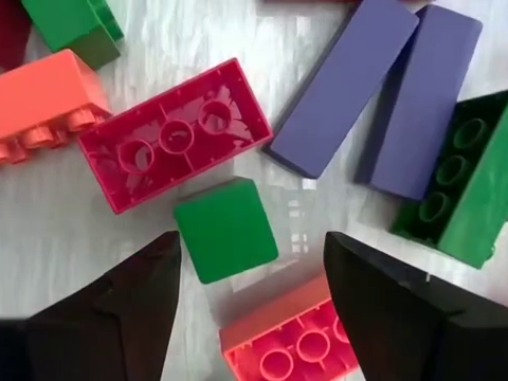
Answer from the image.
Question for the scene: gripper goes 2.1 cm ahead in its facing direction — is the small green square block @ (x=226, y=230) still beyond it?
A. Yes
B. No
B.
